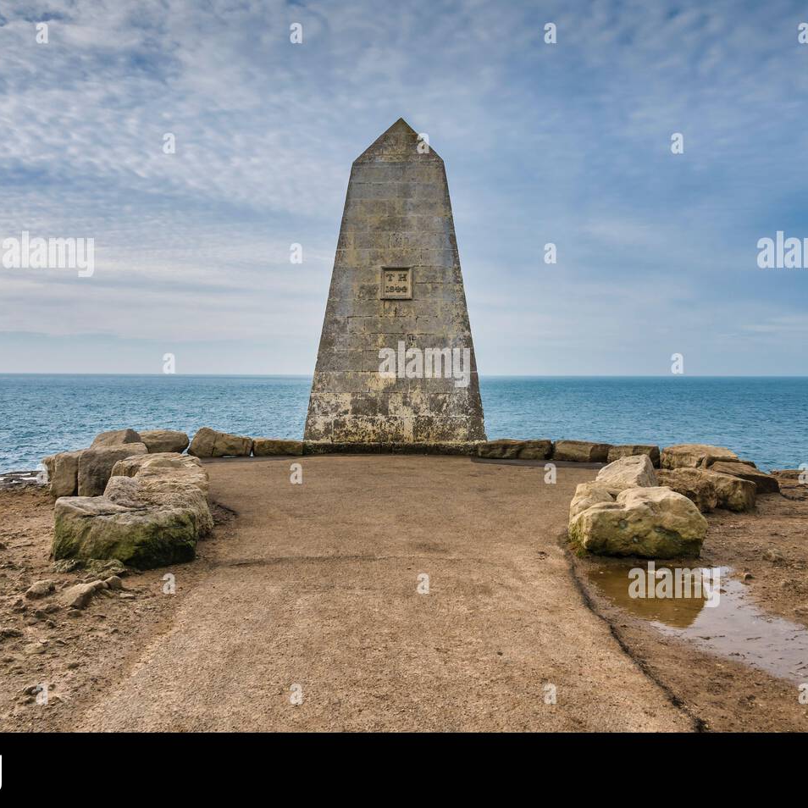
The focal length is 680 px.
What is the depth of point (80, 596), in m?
5.328
